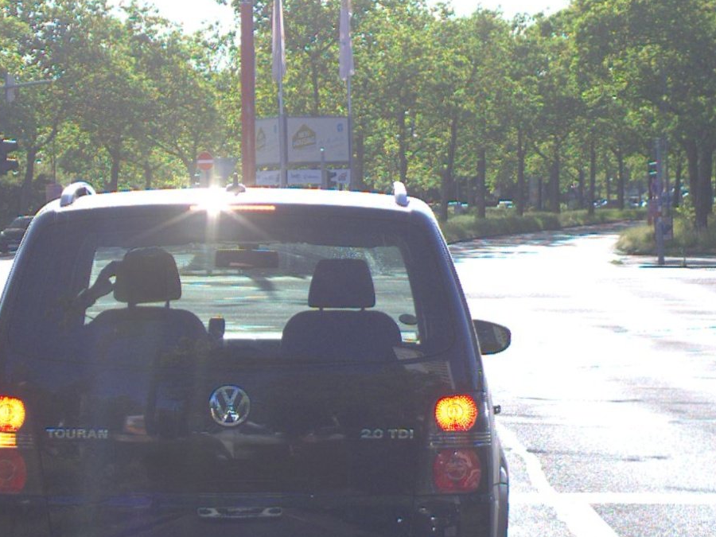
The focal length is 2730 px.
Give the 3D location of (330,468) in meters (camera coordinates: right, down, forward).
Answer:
(-0.08, 0.58, 8.03)

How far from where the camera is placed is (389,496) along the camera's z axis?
315 inches

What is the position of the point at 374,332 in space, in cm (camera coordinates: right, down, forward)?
(6, 23, 969)

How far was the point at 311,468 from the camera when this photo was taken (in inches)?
317

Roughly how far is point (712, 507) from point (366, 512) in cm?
688

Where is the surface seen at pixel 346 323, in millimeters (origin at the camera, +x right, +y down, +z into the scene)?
(-33, 160, 7995)

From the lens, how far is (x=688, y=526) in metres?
13.8

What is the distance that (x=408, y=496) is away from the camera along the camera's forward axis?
8.02m

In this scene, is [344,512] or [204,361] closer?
[344,512]

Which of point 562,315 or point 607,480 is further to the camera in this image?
point 562,315

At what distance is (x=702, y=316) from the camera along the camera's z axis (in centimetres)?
4215

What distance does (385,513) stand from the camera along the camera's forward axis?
806 cm

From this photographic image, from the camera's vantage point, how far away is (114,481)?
26.2 ft

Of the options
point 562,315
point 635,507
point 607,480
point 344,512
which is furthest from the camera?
point 562,315

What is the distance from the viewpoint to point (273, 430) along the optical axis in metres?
7.97

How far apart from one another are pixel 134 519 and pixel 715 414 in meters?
14.6

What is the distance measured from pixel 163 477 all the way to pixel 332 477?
0.61m

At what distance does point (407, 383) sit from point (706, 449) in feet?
35.8

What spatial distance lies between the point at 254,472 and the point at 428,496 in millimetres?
525

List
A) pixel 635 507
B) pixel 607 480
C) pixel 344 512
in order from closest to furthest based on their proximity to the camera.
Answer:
pixel 344 512 → pixel 635 507 → pixel 607 480

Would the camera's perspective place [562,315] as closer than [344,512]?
No

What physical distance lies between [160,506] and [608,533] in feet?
18.8

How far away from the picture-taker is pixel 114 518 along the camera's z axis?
8.00m
